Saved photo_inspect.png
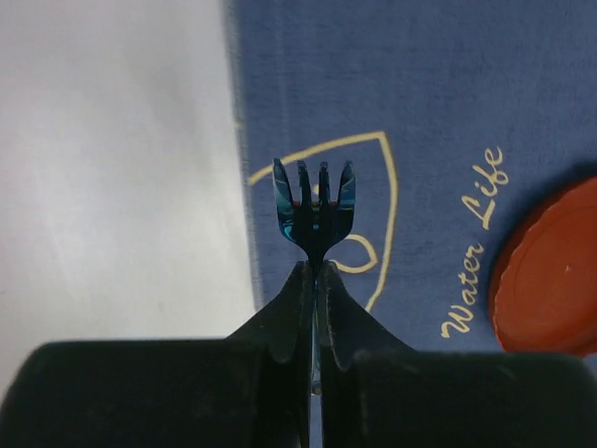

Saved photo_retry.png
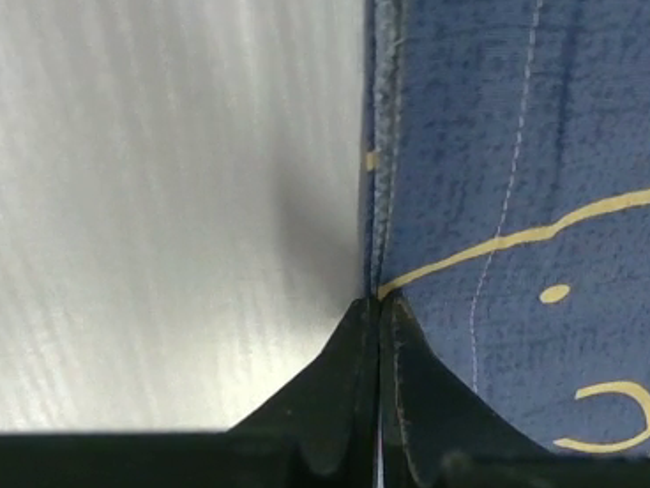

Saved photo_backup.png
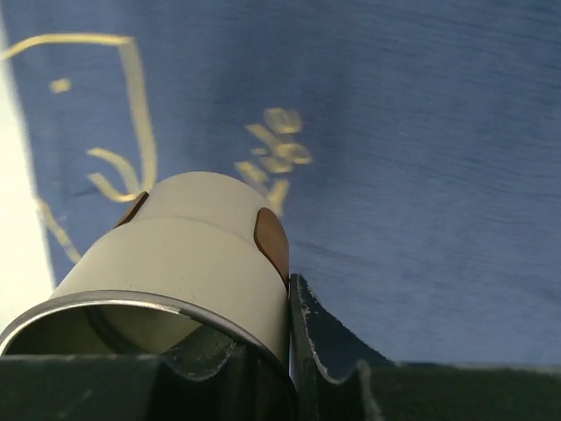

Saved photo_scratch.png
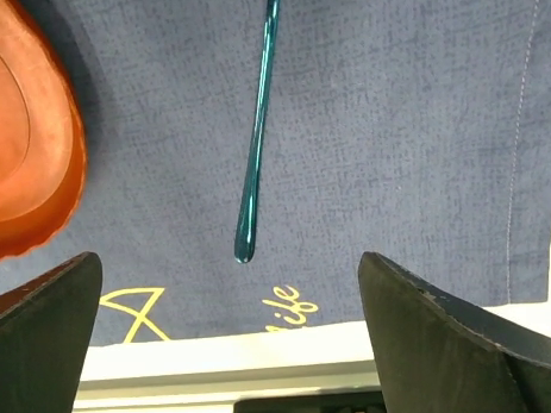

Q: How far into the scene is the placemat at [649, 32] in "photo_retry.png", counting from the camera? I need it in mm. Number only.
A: 110
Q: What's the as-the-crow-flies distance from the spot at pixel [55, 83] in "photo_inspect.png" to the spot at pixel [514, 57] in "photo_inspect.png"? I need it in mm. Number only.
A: 248
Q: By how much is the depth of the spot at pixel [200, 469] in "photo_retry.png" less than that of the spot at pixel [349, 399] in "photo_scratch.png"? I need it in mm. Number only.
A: 325
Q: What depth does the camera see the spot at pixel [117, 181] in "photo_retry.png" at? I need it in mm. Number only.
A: 118
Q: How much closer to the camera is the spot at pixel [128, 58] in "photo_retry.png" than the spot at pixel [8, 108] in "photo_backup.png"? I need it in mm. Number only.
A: 133
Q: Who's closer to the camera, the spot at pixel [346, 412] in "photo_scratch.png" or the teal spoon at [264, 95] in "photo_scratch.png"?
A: teal spoon at [264, 95] in "photo_scratch.png"
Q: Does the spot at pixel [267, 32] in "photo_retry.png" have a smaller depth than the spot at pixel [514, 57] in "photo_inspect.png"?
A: yep
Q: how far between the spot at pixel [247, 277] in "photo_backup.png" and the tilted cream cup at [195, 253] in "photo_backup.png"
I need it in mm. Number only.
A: 15
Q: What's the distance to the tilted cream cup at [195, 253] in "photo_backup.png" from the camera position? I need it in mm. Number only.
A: 105
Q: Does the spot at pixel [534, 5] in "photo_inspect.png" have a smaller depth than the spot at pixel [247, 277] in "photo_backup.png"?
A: nope
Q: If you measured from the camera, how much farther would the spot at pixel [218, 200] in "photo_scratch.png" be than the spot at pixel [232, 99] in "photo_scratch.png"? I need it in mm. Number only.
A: 37
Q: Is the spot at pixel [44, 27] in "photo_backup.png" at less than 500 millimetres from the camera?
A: yep
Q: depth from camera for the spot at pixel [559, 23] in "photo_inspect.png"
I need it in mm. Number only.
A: 221
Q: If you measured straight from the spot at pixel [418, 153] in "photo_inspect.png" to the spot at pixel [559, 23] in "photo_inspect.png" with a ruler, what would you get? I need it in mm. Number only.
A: 109
